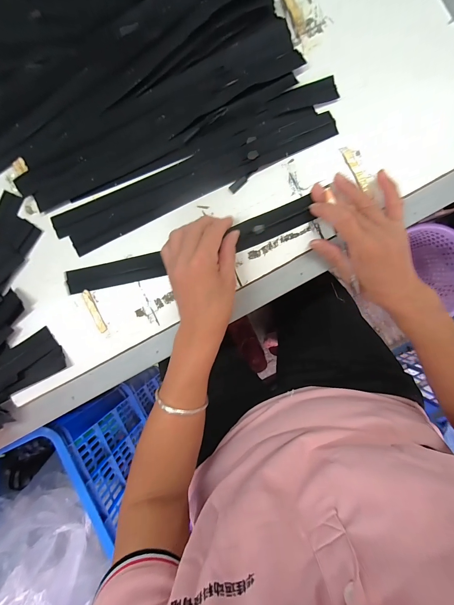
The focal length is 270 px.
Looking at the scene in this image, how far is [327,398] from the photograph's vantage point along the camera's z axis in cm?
36.9

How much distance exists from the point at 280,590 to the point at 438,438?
0.842ft

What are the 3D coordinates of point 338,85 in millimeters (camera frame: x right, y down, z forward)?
(133, -259, 325)

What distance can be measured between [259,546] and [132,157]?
0.421 metres

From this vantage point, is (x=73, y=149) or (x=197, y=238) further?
(x=73, y=149)

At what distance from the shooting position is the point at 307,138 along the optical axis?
0.330 m

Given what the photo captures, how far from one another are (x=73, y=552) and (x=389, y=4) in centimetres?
99.7

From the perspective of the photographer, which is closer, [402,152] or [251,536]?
[251,536]

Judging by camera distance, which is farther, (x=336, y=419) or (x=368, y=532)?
(x=336, y=419)

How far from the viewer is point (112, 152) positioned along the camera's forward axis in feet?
1.123

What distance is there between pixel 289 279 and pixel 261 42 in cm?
28.6

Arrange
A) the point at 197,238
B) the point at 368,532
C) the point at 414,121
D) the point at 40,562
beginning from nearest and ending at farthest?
the point at 368,532
the point at 197,238
the point at 414,121
the point at 40,562

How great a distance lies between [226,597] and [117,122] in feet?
1.549

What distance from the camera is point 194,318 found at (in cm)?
28.4

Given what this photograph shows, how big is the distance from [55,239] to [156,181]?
0.496 ft

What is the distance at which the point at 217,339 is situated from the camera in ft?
0.989

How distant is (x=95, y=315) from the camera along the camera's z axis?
0.350 meters

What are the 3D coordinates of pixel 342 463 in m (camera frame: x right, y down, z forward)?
(0.109, 0.152, 0.258)

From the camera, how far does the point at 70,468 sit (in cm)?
50.6

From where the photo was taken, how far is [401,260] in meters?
0.298

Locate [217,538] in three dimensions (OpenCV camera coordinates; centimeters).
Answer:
(-0.8, 19.7, 22.7)

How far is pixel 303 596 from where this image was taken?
178mm

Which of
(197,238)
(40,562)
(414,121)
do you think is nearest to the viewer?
(197,238)
